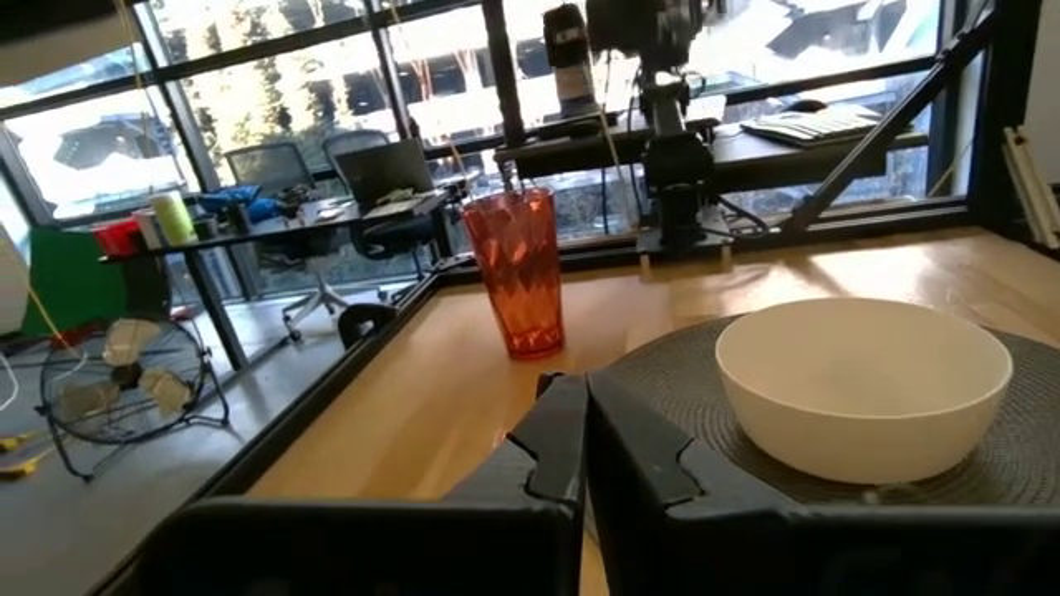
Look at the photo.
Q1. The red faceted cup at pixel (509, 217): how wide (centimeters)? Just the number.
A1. 7.4

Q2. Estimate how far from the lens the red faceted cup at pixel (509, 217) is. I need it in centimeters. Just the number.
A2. 48.5

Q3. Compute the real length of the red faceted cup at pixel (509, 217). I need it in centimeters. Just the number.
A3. 16.5

